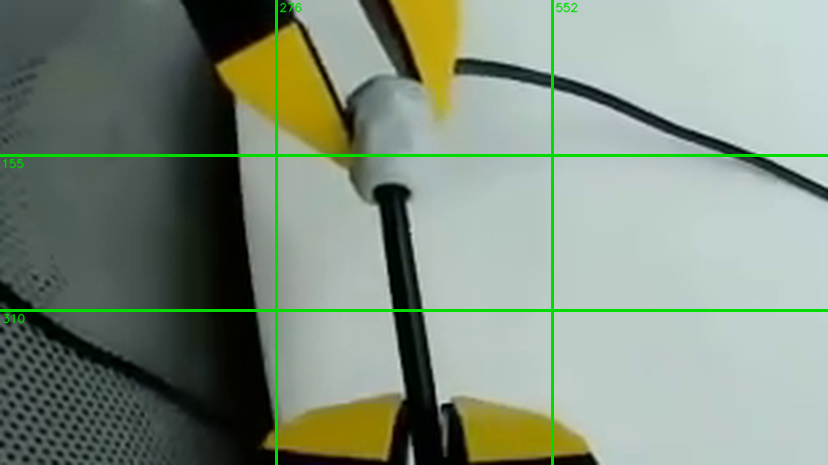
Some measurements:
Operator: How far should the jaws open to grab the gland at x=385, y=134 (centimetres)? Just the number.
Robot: 1.8
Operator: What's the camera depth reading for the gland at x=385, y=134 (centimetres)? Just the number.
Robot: 13.0
